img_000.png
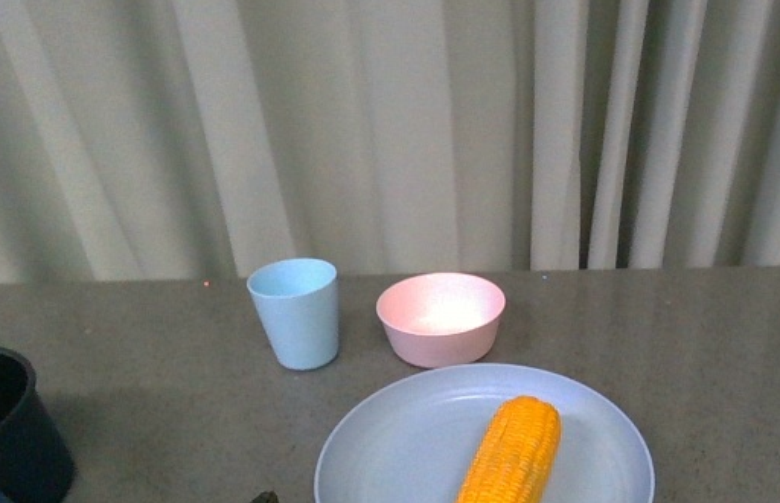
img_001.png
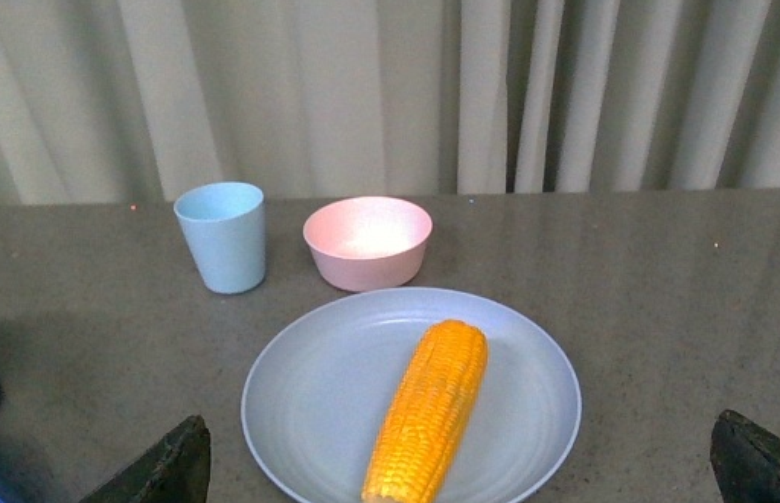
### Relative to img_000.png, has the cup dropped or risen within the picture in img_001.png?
risen

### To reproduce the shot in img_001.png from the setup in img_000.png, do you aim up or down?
down

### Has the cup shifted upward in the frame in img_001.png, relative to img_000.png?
yes

